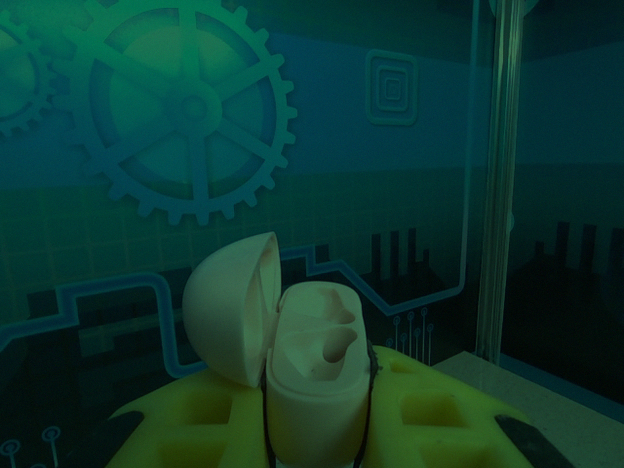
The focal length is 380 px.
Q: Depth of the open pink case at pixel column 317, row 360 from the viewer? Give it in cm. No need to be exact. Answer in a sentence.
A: Along the camera's viewing axis, the open pink case at pixel column 317, row 360 is 8 cm out.
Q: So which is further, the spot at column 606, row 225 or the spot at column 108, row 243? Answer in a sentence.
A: Between the spot at column 606, row 225 and the spot at column 108, row 243, the one lying at greater depth is the spot at column 606, row 225.
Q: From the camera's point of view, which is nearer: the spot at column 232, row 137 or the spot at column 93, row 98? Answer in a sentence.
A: Of the spot at column 232, row 137 and the spot at column 93, row 98, nearest the camera position is the spot at column 93, row 98.
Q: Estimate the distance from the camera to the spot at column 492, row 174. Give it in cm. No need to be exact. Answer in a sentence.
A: In this image, the depth of the spot at column 492, row 174 is roughly 77 cm.
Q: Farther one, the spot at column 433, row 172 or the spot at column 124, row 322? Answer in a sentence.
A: Of the two, the spot at column 433, row 172 and the spot at column 124, row 322, the farther is the spot at column 433, row 172.
